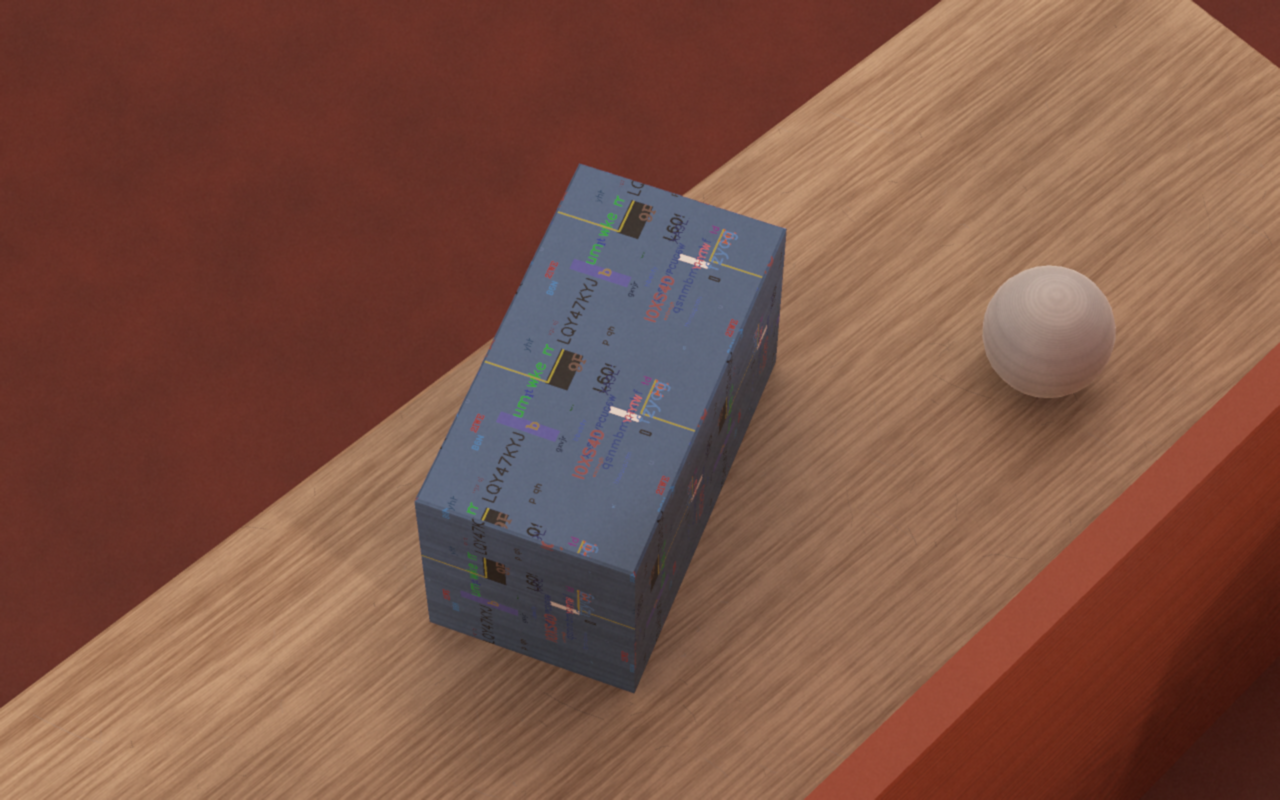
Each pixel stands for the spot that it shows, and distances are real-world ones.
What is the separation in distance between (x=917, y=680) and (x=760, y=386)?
10.4 centimetres

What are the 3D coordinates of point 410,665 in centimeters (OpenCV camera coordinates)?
(-6.6, 7.7, 84.1)

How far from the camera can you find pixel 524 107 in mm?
1929

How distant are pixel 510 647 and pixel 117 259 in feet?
3.536

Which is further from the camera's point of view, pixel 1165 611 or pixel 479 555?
pixel 479 555

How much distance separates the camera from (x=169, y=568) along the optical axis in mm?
1748

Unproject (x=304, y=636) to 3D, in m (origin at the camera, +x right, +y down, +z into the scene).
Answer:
(-0.097, 0.069, 0.846)

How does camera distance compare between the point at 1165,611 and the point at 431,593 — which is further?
the point at 431,593

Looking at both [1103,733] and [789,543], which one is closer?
[1103,733]

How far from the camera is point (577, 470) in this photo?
31.14 inches

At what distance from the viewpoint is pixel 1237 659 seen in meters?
0.792

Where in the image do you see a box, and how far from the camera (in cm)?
[602, 427], 79.8 cm

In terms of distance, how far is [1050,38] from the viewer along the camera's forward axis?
962 mm

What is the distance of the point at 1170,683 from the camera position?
74.1cm

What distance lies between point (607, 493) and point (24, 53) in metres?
1.258

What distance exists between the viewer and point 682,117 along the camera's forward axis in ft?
6.316

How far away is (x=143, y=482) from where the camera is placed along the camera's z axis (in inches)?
70.04

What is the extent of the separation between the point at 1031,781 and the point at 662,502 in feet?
0.475
